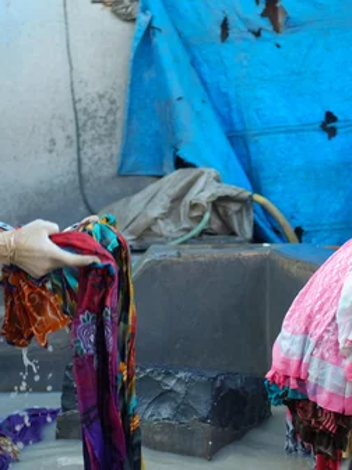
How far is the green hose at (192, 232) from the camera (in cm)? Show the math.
Edges: (168, 245), (211, 208)
Real span ≈ 38.5 cm
Span in the image = √((211 − 168)² + (245 − 208)²) = 57 px
Focal length ≈ 910 px
Depth = focal length × real span / span in the image = 910 × 38.5 / 57 = 614.6 cm
